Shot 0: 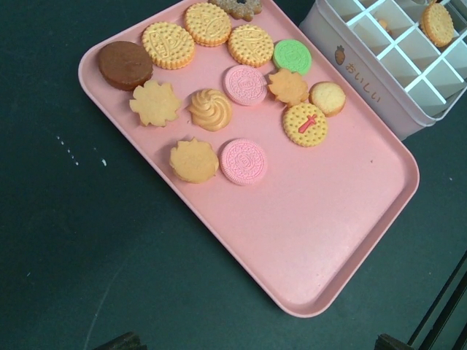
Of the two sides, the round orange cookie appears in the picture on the right.
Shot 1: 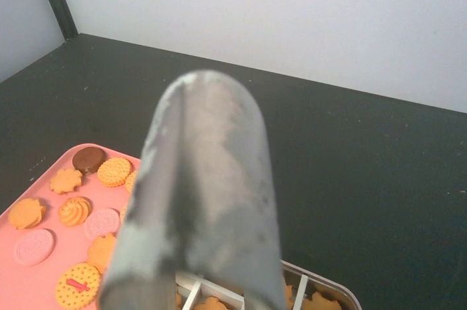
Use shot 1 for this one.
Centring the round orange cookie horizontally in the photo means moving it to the right.
